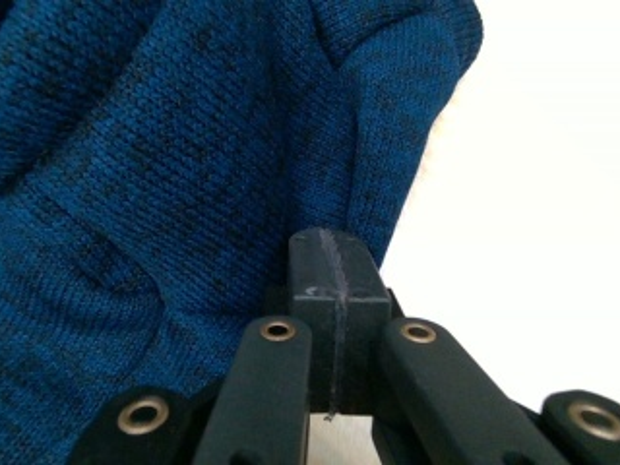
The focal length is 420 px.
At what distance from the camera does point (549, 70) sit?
16.5 centimetres

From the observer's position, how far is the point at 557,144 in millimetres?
158

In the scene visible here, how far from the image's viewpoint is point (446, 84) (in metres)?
0.129

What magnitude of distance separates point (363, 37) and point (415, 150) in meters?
0.040

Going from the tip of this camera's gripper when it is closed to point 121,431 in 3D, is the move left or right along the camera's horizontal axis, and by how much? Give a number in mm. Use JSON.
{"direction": "left", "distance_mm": 26}

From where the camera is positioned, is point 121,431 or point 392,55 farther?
point 392,55

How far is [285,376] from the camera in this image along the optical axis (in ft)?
0.200

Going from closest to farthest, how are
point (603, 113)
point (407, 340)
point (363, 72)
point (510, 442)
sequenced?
point (510, 442) → point (407, 340) → point (363, 72) → point (603, 113)

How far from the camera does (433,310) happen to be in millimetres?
143

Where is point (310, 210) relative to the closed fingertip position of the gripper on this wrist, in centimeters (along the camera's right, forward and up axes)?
(-0.1, 2.1, 1.3)

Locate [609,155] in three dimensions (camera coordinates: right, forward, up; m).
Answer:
(0.106, 0.157, 0.027)

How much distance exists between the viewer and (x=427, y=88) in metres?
0.125

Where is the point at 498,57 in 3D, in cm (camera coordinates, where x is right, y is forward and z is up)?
(7.2, 16.6, 6.7)

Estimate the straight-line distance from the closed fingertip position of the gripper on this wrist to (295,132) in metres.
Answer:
0.045

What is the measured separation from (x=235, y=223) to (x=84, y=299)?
0.184 feet

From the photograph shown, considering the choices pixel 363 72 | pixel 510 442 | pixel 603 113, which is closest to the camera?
pixel 510 442

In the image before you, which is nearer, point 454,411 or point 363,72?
point 454,411

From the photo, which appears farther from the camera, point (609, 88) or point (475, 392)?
point (609, 88)

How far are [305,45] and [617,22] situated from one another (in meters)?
0.129

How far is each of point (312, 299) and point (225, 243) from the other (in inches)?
1.63

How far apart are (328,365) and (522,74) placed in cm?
14.1

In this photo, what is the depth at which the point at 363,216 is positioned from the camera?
4.80 inches

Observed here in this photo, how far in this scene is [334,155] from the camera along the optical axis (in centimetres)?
13.3

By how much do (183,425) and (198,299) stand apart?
6.3 centimetres

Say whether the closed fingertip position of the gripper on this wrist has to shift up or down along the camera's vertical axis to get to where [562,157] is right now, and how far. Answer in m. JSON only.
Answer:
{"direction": "up", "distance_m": 0.033}

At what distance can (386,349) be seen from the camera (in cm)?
7.1

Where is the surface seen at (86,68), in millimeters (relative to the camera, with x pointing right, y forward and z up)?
(-48, 86, 35)
